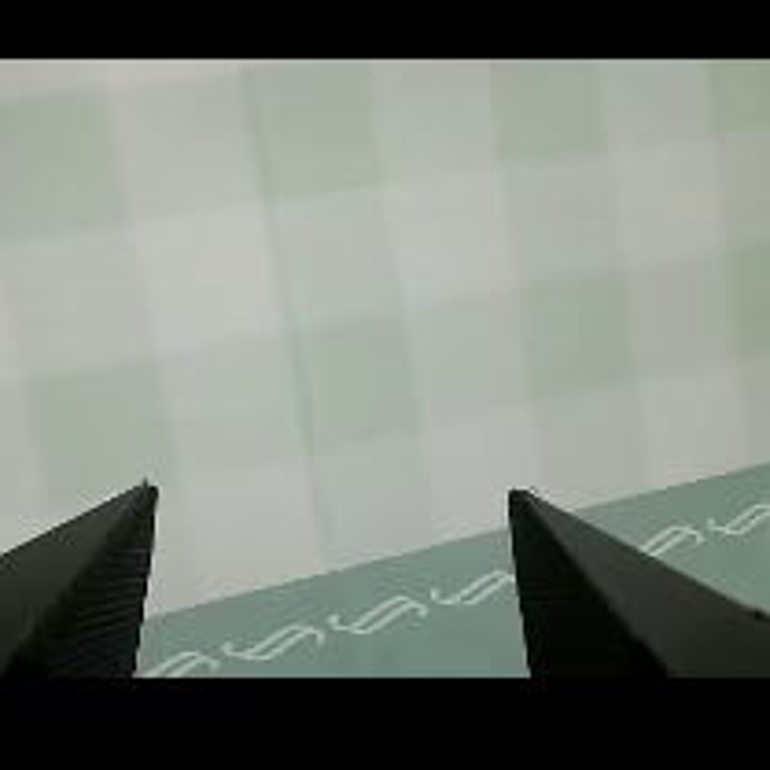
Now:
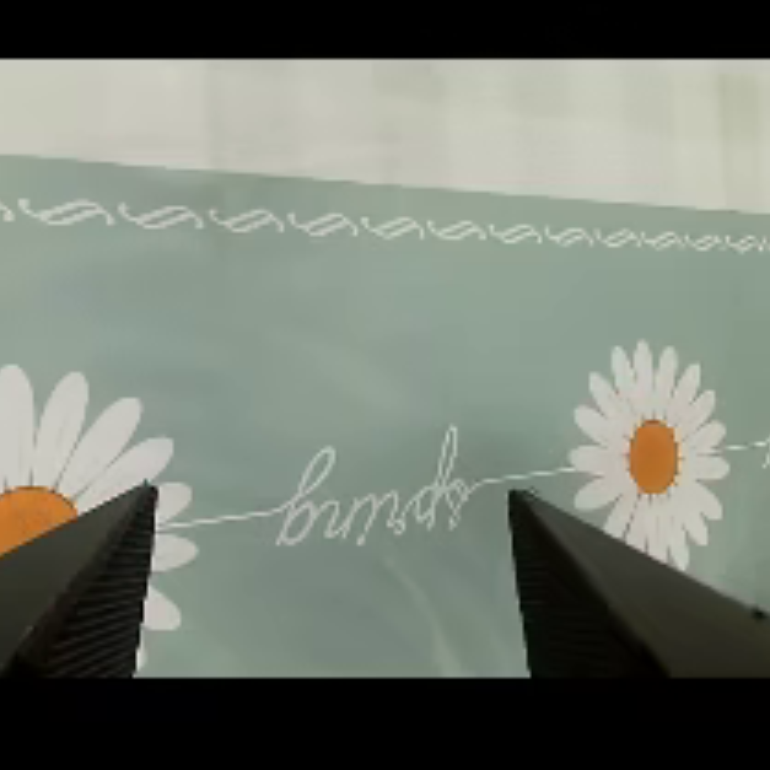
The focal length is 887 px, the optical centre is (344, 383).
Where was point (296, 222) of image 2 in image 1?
[441, 599]
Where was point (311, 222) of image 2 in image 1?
[460, 593]
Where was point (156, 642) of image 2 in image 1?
out of view
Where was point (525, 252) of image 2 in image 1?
[759, 538]
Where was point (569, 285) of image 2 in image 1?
out of view
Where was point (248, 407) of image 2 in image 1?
out of view
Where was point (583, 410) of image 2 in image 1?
out of view
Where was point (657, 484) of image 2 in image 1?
out of view
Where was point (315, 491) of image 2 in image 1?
out of view
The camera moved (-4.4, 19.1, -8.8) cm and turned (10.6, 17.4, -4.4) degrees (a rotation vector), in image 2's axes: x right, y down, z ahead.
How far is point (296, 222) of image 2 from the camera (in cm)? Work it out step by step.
Match in image 1: (441, 599)
Lens distortion: small
Corrected for the turn = (441, 599) rotated by (-10.6, -17.4, 4.4) degrees = (141, 786)
Parallax in y = 786 − 222 = 564 px
Pixels from centre = 786 − 383 = 403 px
Depth = (focal length × move down − pixels from centre × move ahead) / parallax = (887 × 19.1 − 403 × (-8.8)) / 564 = (16941.7 − (-3546.4)) / 564 = 20488.1 / 564 = 36.3 cm
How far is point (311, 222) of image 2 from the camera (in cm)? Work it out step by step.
Match in image 1: (460, 593)
Lens distortion: small
Corrected for the turn = (460, 593) rotated by (-10.6, -17.4, 4.4) degrees = (162, 779)
Parallax in y = 779 − 222 = 557 px
Pixels from centre = 779 − 383 = 396 px
Depth = (focal length × move down − pixels from centre × move ahead) / parallax = (887 × 19.1 − 396 × (-8.8)) / 557 = (16941.7 − (-3484.8)) / 557 = 20426.5 / 557 = 36.7 cm
